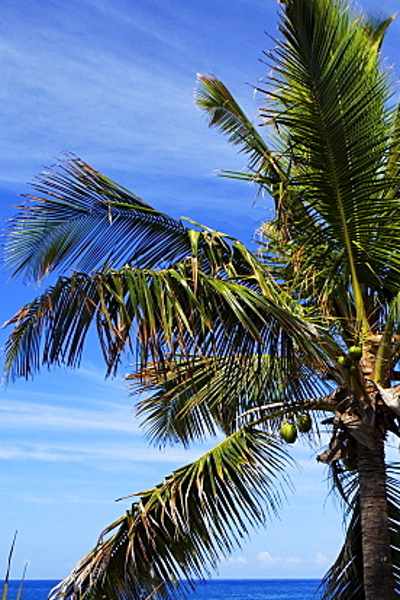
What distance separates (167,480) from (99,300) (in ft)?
5.08

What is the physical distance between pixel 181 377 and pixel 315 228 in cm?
141

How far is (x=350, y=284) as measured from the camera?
670 cm

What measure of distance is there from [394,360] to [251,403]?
106 cm

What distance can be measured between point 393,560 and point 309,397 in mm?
1397

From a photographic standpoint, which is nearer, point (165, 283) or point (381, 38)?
point (165, 283)

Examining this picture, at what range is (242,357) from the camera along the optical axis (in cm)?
626

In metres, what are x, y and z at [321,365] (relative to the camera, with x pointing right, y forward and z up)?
(0.78, 6.16, -0.42)

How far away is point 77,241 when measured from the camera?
19.9ft

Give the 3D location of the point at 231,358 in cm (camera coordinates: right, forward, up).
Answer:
(21, 630, -38)

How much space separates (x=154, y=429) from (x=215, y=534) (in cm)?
149

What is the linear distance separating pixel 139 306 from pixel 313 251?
1.52 meters

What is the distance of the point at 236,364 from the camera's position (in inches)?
249

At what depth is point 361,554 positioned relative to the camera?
683 centimetres

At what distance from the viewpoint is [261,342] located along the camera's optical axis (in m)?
6.10

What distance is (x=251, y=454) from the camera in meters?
6.66

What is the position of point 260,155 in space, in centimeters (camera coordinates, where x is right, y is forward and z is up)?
(46, 731, 108)

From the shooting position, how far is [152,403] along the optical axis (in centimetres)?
756

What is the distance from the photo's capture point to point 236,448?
6.64m
